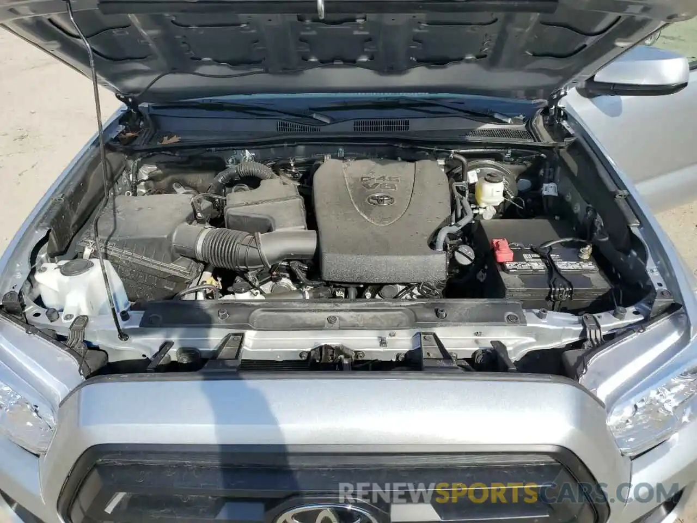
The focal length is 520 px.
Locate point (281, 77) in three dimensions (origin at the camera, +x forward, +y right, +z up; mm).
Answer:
(2215, -282, 776)

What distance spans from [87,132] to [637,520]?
5.30 meters

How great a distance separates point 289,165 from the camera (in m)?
2.35

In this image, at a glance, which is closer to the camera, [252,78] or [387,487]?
[387,487]

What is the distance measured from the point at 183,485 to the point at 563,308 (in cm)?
127

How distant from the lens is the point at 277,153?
2322mm

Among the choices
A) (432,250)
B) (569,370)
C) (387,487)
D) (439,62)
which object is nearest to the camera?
(387,487)

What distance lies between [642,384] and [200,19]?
1.74 m

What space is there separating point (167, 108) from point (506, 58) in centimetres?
154

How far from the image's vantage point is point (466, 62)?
2.10m

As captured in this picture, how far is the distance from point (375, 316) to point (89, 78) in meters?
1.52

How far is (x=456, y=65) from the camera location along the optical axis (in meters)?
2.12

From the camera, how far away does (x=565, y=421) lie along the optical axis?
121cm

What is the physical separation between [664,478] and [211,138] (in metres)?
2.10

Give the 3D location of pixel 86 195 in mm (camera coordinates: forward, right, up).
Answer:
(2070, -1035, 261)

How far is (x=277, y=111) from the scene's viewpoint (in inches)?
96.0

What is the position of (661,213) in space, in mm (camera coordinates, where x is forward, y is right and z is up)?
(3420, 2040, 314)

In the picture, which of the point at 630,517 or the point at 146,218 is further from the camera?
the point at 146,218

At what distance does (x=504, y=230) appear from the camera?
2.01 metres

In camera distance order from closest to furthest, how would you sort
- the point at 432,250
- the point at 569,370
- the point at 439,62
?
the point at 569,370, the point at 432,250, the point at 439,62

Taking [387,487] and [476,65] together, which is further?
[476,65]

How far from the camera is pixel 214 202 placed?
2219 millimetres

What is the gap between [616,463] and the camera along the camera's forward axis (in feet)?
4.18
